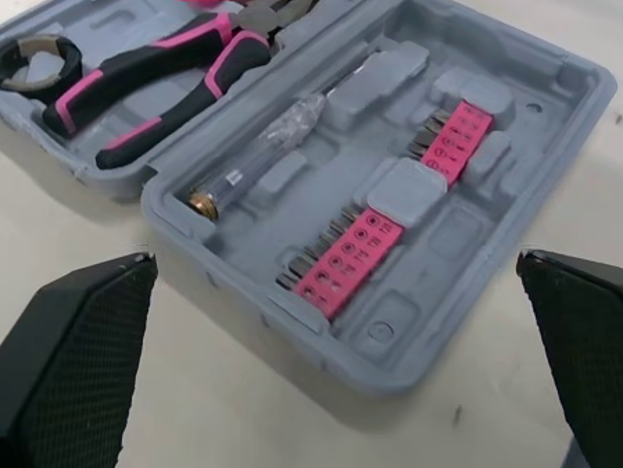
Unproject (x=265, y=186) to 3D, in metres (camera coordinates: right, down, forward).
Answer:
(-0.018, -0.019, 0.215)

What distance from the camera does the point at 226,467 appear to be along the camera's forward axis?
164mm

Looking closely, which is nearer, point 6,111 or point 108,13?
point 6,111

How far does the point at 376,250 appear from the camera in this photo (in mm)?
193

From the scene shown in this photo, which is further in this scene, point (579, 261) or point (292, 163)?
point (292, 163)

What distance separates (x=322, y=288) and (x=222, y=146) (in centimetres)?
7.4

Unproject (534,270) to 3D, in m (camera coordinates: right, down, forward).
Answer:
(0.040, 0.007, 0.100)

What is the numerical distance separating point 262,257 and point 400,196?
0.056m

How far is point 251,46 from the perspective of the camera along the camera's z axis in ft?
0.836

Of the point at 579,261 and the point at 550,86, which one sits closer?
the point at 579,261

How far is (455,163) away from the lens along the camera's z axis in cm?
21.7

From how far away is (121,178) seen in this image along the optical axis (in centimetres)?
20.8

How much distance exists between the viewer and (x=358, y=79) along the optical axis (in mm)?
249

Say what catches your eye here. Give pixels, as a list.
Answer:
- clear-handled screwdriver [271, 140]

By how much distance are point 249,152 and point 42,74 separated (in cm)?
11.3

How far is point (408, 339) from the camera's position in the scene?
183 mm

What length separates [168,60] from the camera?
0.826 ft

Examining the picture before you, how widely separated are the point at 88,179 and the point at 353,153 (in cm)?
10.7
